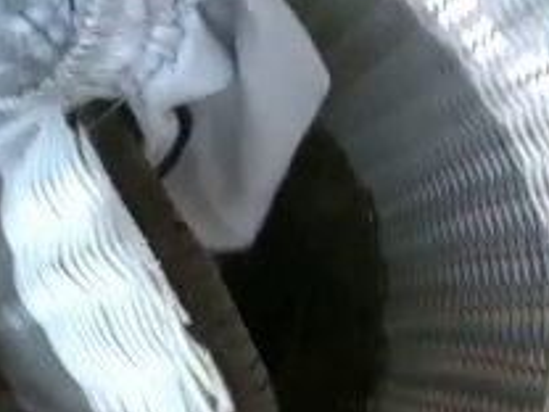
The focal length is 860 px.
> Which of the two, the surface at (444, 336) or the surface at (22, 236), is further from the camera?
surface at (444, 336)
> Let me know whether the surface at (365, 120) is farther from the camera than 100 centimeters. Return a boolean.
False
> Estimate the distance that separates the surface at (22, 236) and the surface at (365, 120). (Unit: centimetres)
31.7
> What's the camera's distance to the surface at (521, 25)? (Unit: centimetres)
49.8
